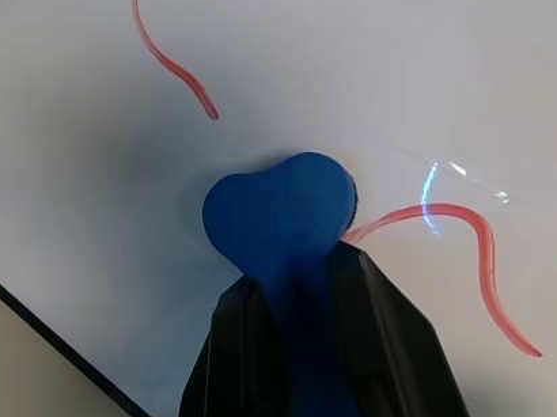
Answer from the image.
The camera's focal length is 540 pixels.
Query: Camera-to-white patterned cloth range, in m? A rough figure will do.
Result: White patterned cloth not found
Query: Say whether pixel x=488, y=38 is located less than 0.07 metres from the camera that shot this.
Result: No
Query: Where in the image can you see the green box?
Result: Not in this picture
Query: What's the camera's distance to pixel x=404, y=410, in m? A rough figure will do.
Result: 0.08
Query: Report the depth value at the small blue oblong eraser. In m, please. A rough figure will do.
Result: 0.12
